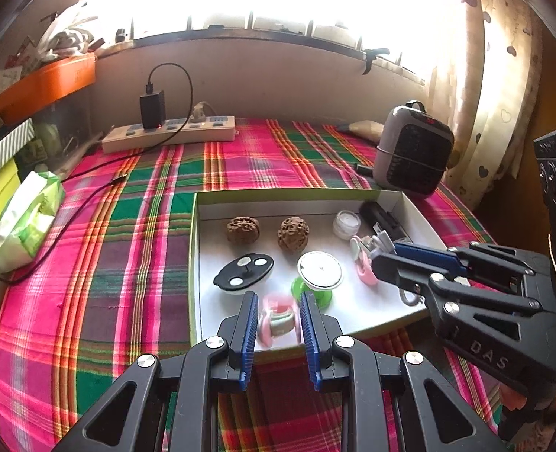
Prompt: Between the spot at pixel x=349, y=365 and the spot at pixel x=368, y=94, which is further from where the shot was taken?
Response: spot at pixel x=368, y=94

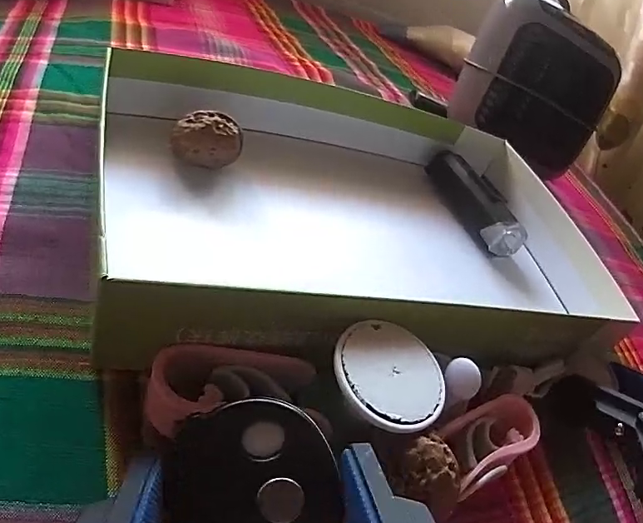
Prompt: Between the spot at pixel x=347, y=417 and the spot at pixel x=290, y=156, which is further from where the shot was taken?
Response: spot at pixel x=290, y=156

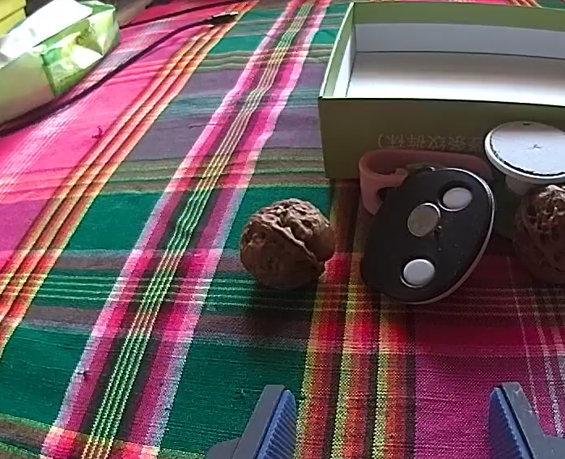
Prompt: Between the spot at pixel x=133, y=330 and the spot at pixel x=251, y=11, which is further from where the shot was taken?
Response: spot at pixel x=251, y=11

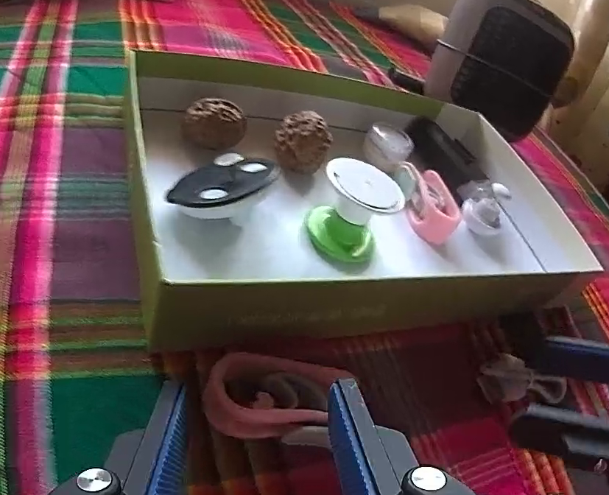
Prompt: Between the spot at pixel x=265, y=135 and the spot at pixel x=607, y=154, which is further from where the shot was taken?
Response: spot at pixel x=607, y=154

